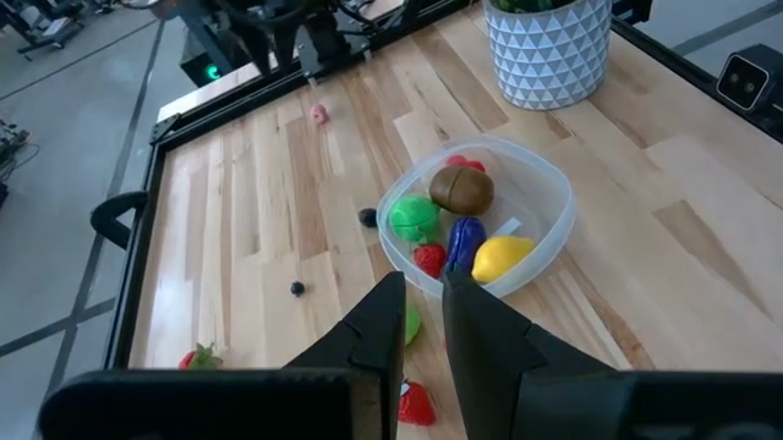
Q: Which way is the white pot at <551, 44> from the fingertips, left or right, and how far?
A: Right 150 millimetres.
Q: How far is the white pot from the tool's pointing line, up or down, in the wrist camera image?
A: Up 91 millimetres.
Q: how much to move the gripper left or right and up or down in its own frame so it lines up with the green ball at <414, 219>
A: Right 8 millimetres, down 71 millimetres.
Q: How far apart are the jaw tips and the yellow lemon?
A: 235 millimetres.
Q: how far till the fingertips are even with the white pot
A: 350 millimetres.
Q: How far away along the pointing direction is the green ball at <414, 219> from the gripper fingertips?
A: 263 millimetres.
